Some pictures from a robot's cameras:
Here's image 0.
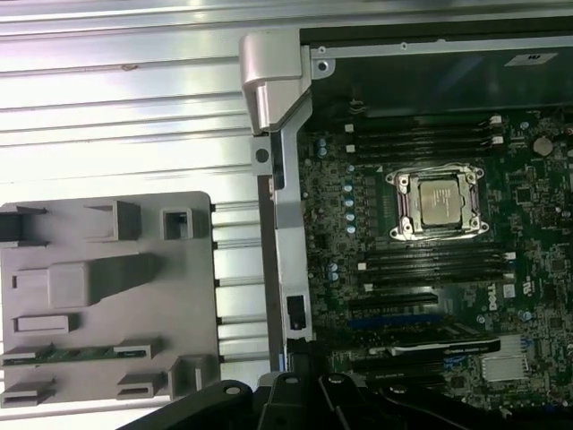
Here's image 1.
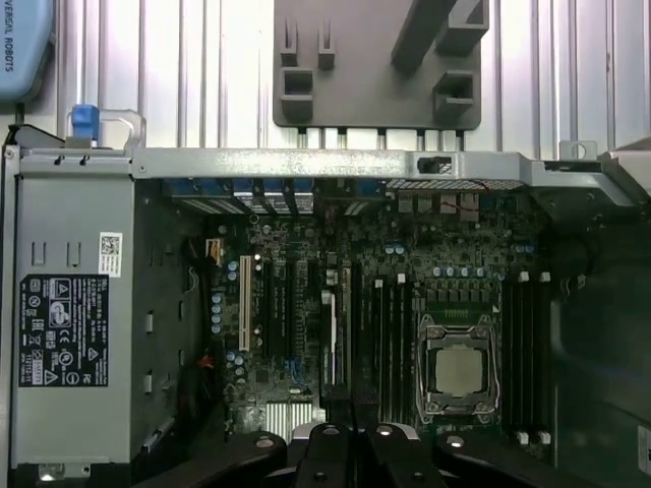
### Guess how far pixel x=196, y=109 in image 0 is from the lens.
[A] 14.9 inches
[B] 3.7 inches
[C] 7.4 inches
A

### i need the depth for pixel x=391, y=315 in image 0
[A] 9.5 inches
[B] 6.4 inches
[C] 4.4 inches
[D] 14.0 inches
D

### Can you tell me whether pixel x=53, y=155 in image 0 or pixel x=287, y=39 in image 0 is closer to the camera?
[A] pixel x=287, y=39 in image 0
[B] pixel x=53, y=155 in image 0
A

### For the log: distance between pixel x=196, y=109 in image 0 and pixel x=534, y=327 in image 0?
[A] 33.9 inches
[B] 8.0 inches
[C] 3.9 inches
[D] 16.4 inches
D

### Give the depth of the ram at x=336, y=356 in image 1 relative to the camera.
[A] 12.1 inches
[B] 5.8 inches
A

